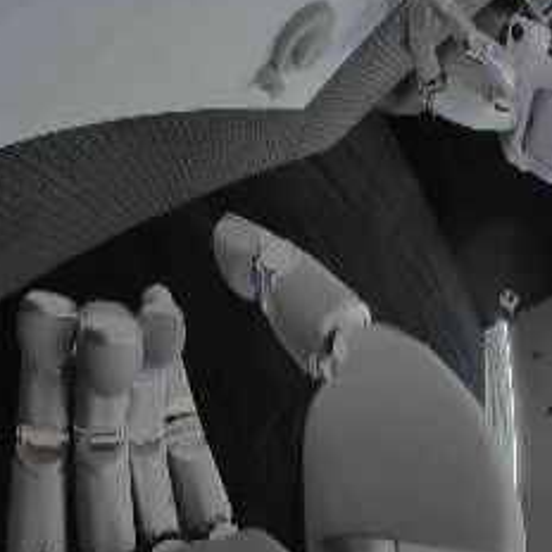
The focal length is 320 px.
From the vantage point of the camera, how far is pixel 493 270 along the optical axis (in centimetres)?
341.0

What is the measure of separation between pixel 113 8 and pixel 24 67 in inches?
1.70

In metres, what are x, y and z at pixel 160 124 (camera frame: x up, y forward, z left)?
(0.093, 0.225, 0.083)

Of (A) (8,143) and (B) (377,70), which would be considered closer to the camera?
(A) (8,143)

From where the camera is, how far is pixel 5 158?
0.127 m

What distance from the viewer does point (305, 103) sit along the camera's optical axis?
0.421 meters

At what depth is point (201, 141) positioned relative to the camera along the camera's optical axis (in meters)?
0.299

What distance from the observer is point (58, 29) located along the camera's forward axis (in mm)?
102

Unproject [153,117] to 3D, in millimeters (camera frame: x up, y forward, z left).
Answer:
(93, 211, 83)

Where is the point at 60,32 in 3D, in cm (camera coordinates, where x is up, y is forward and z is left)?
(8.7, 10.4, 8.5)

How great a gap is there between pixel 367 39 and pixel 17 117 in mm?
391

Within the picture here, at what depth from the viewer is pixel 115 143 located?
199mm

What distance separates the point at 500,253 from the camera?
325.0cm

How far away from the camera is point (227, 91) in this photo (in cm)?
25.6

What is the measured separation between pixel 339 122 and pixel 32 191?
2.008 feet

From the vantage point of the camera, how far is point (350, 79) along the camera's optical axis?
47.1 cm

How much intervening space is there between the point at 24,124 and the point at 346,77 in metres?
0.432

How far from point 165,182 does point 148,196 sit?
0.020 m

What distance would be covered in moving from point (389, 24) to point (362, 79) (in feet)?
0.455
